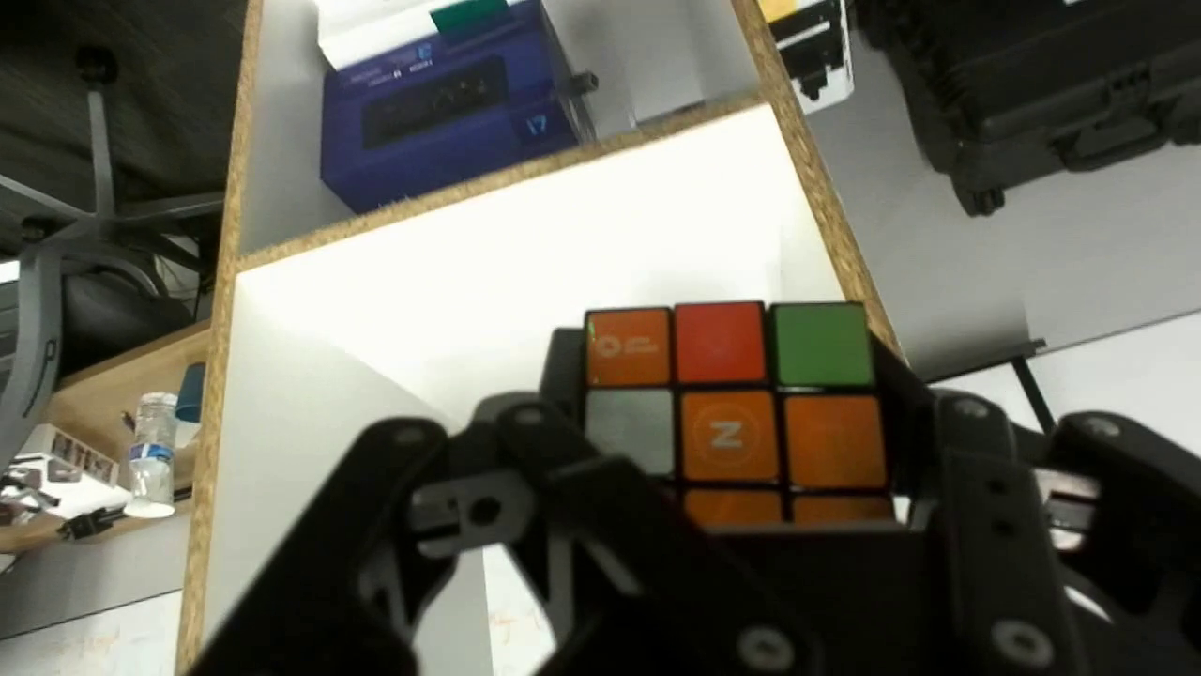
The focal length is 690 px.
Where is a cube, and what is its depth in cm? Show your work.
Pixel: (823, 339)
Edges: (775, 346), (870, 344)
Size in pixels = √((870 - 775)² + (346 - 344)²) = 95 px
True size ≈ 2.0 cm
Distance = focal length · true size / size in pixels = 690 · 2.0 / 95 = 14.5 cm
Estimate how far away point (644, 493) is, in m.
0.092
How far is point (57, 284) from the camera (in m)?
1.031
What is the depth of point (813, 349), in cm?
14.5
